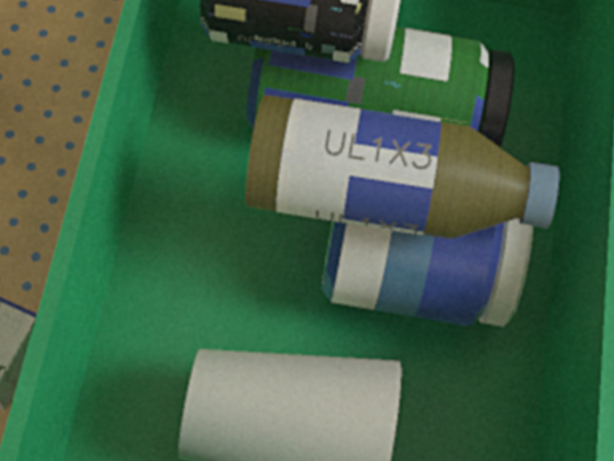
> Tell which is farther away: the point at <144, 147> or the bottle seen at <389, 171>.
the point at <144, 147>
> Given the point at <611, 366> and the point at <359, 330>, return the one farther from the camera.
the point at <359, 330>
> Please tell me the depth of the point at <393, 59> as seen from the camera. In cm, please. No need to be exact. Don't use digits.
sixty-five centimetres
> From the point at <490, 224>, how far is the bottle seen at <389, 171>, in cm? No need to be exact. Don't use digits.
six centimetres
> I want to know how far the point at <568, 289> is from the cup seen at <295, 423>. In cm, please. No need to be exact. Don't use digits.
seventeen centimetres
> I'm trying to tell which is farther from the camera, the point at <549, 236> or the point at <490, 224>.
the point at <549, 236>
